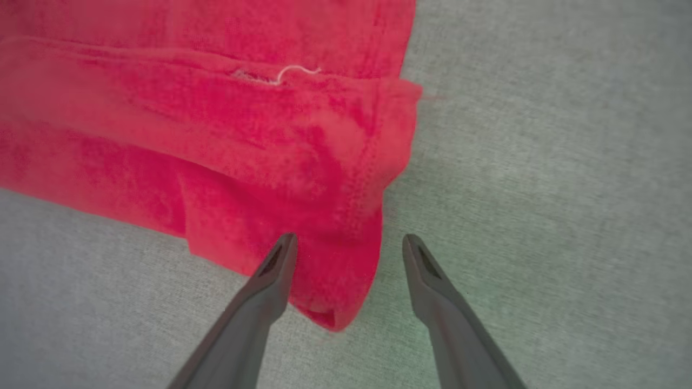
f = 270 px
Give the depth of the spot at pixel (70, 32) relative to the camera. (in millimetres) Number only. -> 126
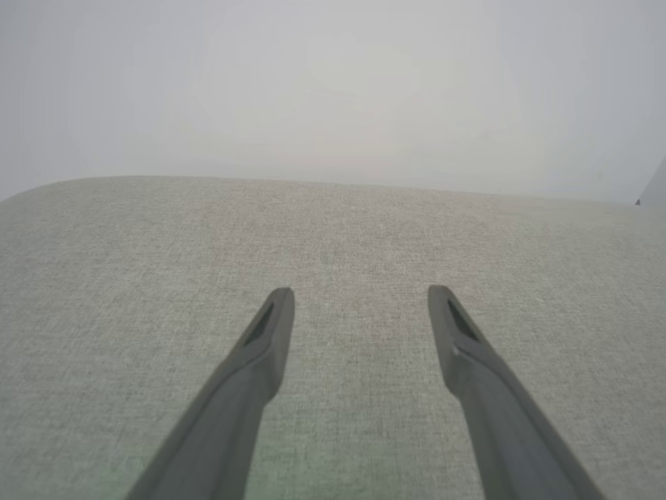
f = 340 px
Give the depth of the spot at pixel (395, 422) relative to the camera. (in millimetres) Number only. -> 142
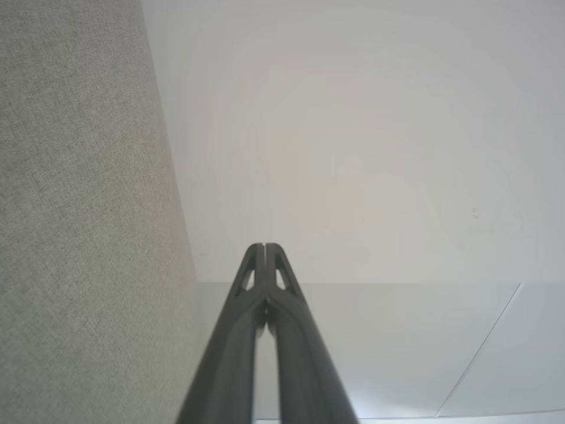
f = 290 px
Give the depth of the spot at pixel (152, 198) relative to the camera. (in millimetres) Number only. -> 314
